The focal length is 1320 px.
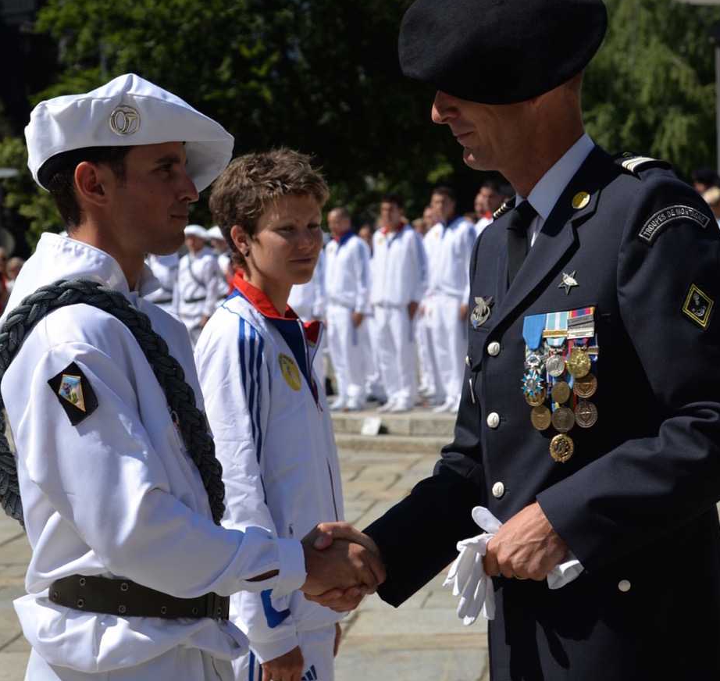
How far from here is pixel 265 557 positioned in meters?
2.32

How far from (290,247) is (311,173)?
0.71 feet

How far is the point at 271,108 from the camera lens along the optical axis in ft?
90.3

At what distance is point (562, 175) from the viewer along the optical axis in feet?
8.38

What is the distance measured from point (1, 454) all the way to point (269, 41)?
88.0 feet

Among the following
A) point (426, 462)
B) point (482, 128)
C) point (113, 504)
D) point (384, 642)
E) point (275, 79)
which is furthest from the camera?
point (275, 79)

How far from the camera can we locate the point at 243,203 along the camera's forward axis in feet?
12.1

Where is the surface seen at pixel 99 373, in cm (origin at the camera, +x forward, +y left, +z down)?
(220, 43, 6)

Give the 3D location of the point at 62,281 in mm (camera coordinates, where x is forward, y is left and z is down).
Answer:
(2297, 516, -102)

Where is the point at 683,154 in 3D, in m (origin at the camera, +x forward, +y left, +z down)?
(37.89, -9.26, -5.33)

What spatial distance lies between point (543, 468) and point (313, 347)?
1.35 m

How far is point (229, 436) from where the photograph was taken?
10.7 ft

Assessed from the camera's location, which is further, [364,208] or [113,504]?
[364,208]

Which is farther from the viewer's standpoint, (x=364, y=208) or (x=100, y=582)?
(x=364, y=208)

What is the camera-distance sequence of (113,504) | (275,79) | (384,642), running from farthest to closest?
1. (275,79)
2. (384,642)
3. (113,504)

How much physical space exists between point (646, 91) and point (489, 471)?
3720cm

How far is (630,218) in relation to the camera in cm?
236

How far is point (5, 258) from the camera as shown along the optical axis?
1871 centimetres

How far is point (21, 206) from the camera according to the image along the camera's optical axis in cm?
3679

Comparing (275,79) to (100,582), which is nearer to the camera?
(100,582)

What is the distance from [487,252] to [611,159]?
347mm

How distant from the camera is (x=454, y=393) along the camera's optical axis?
13382 millimetres

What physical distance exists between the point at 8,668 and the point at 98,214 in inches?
147
